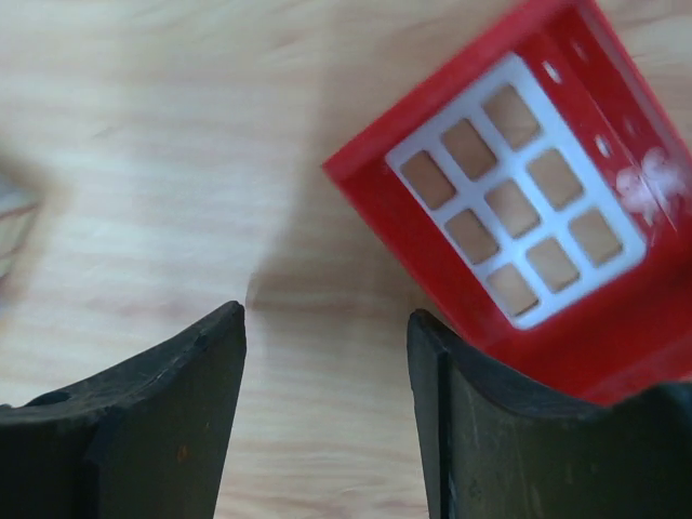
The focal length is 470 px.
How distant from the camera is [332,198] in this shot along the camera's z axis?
142 mm

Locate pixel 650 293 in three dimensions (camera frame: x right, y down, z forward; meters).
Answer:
(0.091, 0.010, 0.139)

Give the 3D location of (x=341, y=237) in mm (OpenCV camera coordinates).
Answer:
(-2, -7, 146)

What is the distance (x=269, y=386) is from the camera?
0.545ft

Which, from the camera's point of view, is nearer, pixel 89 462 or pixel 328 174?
pixel 89 462

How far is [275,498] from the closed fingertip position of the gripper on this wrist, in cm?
8.7

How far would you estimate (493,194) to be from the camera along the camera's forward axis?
0.442 ft

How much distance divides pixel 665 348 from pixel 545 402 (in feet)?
0.327

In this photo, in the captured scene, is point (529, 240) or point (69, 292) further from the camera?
point (69, 292)

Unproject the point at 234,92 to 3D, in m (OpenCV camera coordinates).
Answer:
(-0.033, -0.049, 0.135)

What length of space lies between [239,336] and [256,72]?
0.253 ft

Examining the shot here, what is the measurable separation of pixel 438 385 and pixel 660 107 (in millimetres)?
96

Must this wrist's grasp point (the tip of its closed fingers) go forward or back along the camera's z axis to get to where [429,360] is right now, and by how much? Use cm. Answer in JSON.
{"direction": "back", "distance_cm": 4.5}

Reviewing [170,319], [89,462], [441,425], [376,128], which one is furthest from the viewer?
[170,319]

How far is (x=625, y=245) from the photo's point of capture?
5.33 inches

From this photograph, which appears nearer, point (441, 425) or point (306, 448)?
point (441, 425)

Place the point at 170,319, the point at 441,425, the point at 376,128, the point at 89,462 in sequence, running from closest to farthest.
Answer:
the point at 89,462
the point at 441,425
the point at 376,128
the point at 170,319

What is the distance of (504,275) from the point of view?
5.60 inches

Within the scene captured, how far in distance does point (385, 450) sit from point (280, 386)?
45 millimetres

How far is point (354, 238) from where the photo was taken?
0.145 metres

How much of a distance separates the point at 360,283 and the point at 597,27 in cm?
9.5

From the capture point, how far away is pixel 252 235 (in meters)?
0.148

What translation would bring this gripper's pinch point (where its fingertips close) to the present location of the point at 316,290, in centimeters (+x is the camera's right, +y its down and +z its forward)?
(-0.3, -0.7, 0.3)

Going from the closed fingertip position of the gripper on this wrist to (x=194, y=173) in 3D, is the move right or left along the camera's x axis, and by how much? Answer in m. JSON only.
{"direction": "left", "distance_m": 0.040}

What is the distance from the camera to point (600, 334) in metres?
0.144

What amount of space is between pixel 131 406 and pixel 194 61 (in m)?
0.101

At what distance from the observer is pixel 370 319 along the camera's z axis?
0.154 meters
